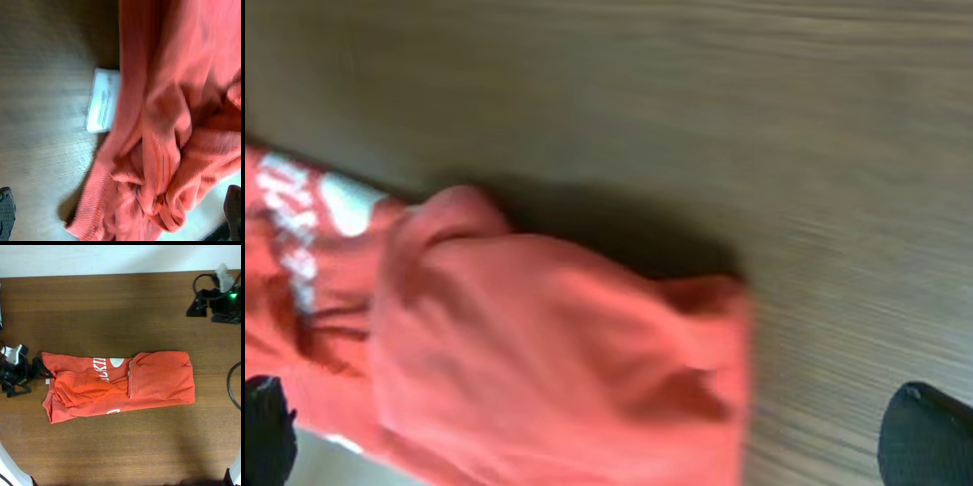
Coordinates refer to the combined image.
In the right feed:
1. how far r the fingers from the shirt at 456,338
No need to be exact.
about 23 centimeters
